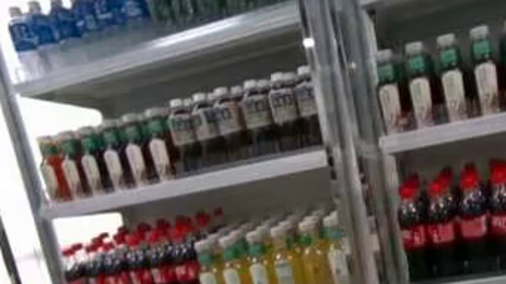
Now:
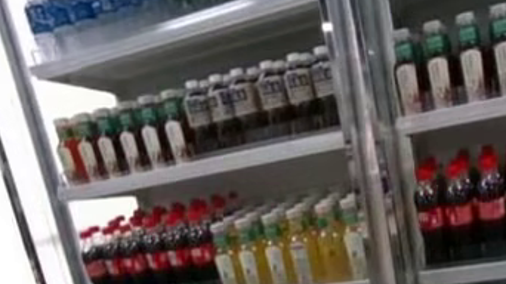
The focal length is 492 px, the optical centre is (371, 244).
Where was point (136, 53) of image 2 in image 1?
[121, 72]
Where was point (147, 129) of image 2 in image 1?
[131, 147]
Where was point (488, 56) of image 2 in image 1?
[469, 77]
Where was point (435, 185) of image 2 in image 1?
[418, 203]
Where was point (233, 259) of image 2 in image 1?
[217, 277]
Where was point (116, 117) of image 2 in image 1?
[100, 135]
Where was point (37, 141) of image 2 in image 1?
[21, 157]
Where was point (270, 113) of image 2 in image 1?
[254, 131]
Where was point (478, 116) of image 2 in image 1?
[460, 135]
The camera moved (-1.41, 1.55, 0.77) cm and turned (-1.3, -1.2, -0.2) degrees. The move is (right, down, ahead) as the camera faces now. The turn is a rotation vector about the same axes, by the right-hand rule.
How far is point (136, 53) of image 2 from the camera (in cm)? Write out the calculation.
Match in image 1: (121, 72)
Lens distortion: small
Corrected for the turn = (121, 72) rotated by (1.3, 1.2, 0.2) degrees = (132, 60)
Shift in y = 60 - 53 = 7 px, too small to triangulate
Depth ≈ 130.2 cm
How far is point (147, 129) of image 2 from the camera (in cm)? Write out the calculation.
Match in image 1: (131, 147)
Lens distortion: small
Corrected for the turn = (131, 147) rotated by (1.3, 1.2, 0.2) degrees = (143, 136)
Shift in y = 136 - 129 = 7 px, too small to triangulate
Depth ≈ 129.7 cm
